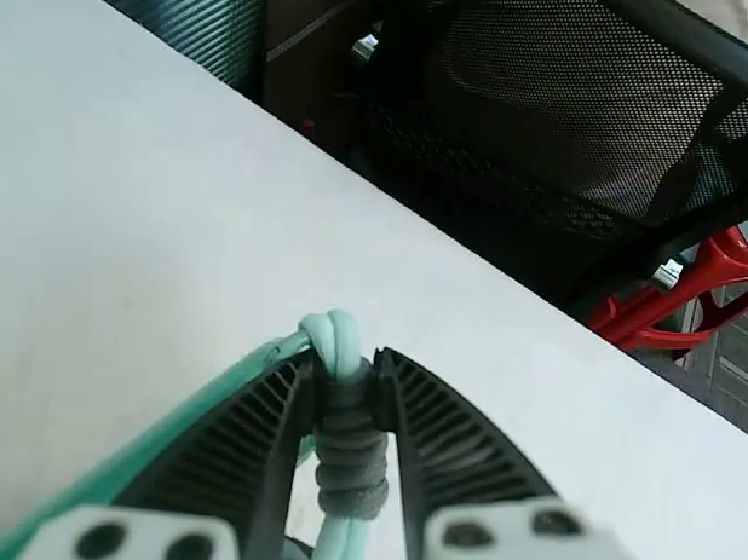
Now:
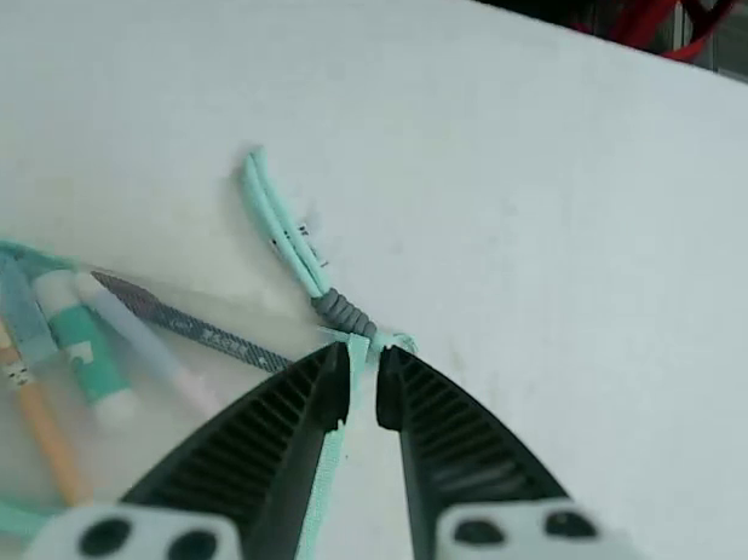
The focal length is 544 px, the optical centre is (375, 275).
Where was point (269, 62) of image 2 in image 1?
[341, 293]
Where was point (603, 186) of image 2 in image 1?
[592, 474]
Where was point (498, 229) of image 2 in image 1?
hidden
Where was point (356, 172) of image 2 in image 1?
hidden
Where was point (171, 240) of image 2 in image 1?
hidden
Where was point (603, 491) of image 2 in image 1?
out of view
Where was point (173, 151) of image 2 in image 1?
[242, 351]
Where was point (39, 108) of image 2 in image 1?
[144, 285]
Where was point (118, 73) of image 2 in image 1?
[218, 272]
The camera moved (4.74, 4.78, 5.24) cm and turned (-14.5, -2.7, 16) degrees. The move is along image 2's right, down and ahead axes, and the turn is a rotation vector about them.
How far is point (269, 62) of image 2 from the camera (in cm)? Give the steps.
Match in image 1: (341, 293)
Lens distortion: small
Without the rotation = (341, 293) rotated by (14.5, 2.7, -16) degrees = (353, 161)
Disparity in y = 161 - 62 = 99 px
Pixels from centre = 161 - 275 = -114 px
Depth = (focal length × move down - pixels from centre × move ahead) / disparity = (544 × 4.78 - (-114) × 5.24) / 99 = (2600.32 - (-597.36)) / 99 = 3197.68 / 99 = 32.3 cm
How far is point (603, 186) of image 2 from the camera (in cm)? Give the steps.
Match in image 1: (592, 474)
Lens distortion: small
Without the rotation = (592, 474) rotated by (14.5, 2.7, -16) degrees = (639, 264)
Disparity in y = 264 - 186 = 78 px
Pixels from centre = 264 - 275 = -11 px
Depth = (focal length × move down - pixels from centre × move ahead) / disparity = (544 × 4.78 - (-11) × 5.24) / 78 = (2600.32 - (-57.64)) / 78 = 2657.96 / 78 = 34.1 cm
